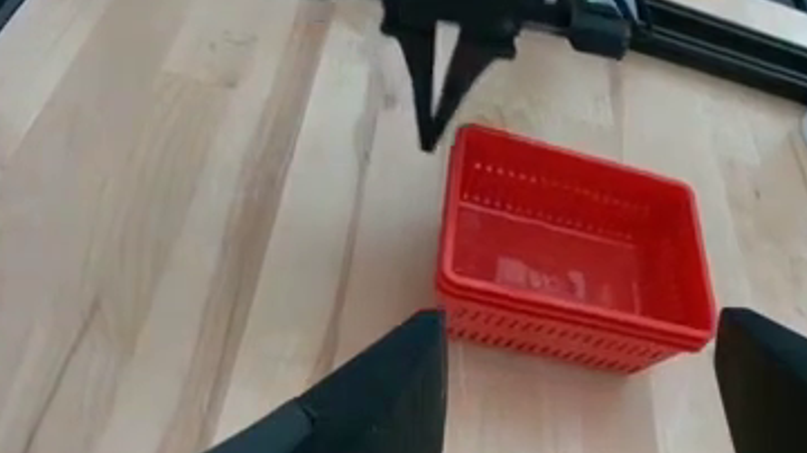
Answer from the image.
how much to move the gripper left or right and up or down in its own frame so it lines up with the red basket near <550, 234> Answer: Right: 1.5 cm / down: 12.3 cm.
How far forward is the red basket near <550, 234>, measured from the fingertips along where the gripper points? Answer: 34.6 cm.
